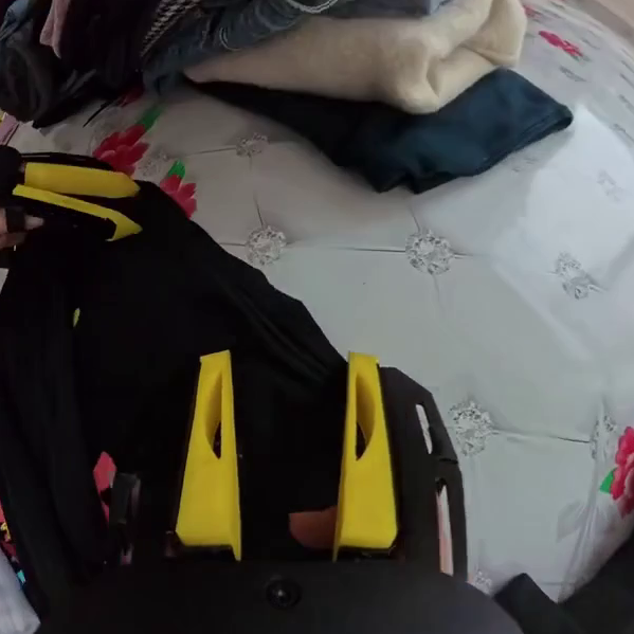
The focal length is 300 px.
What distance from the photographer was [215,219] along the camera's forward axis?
26.9 cm

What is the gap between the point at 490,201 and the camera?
9.05 inches

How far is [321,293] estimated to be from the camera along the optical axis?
0.229 m

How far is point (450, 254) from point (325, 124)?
0.536ft

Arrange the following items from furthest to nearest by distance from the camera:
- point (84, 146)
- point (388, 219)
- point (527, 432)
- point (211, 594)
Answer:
point (84, 146) → point (388, 219) → point (527, 432) → point (211, 594)

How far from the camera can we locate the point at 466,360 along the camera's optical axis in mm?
199

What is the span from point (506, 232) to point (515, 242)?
0.011m

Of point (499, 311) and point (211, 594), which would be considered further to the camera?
point (499, 311)

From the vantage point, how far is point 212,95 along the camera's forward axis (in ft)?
1.103

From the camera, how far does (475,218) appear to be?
0.746 feet

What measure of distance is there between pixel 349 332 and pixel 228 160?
22.8cm

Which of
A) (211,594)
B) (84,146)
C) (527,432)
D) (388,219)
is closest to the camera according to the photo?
(211,594)

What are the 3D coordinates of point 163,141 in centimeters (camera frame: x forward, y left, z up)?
(32.7, 19.1, 24.3)

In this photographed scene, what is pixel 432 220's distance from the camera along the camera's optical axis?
0.762 feet

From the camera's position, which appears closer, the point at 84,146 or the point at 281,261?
the point at 281,261

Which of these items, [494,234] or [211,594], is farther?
[494,234]

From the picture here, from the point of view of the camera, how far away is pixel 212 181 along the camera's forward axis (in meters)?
0.285

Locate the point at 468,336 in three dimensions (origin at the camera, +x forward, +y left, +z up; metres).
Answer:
(0.203, -0.110, -0.011)

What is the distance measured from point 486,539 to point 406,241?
0.230 meters

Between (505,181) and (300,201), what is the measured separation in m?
0.190

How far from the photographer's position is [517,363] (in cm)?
19.2

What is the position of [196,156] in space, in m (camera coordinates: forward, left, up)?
(0.303, 0.131, 0.192)

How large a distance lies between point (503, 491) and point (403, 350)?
0.127 meters
